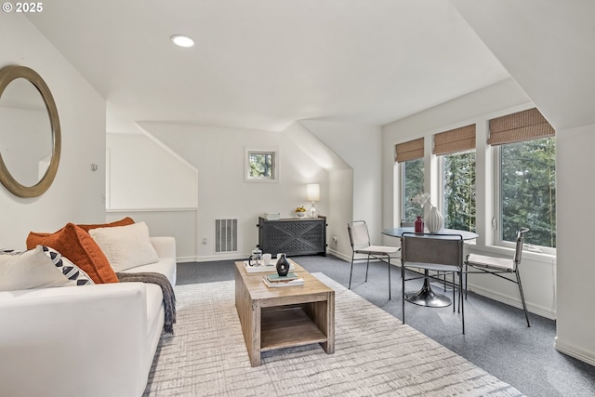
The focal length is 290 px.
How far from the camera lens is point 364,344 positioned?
7.06 ft

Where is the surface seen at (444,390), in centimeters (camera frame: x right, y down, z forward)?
(84, 109, 164)

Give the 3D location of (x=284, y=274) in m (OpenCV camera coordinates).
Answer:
(-0.10, 0.60, 2.29)

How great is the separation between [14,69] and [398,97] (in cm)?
345

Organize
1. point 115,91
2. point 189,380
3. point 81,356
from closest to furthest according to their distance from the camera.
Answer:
1. point 81,356
2. point 189,380
3. point 115,91

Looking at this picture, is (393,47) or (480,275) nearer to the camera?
(393,47)

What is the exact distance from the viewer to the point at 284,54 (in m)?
2.43

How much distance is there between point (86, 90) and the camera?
2.93 m

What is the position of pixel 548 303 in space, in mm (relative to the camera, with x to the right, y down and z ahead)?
(2305, 963, 2654)

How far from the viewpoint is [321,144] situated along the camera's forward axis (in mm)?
4824

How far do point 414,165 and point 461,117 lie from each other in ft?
3.59

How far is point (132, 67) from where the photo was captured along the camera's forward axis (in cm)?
268

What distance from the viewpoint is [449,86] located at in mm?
3154

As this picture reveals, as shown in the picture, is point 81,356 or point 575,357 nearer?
point 81,356

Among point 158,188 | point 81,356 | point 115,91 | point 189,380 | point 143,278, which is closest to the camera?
point 81,356

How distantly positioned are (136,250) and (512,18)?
3157mm

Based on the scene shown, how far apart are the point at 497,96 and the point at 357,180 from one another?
7.51ft

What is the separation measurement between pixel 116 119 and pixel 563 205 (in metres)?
5.38

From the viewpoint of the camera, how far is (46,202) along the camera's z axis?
217cm

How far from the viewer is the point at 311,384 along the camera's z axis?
1699mm

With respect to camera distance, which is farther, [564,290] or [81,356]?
[564,290]

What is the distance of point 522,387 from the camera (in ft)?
5.47

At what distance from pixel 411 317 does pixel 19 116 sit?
3328mm
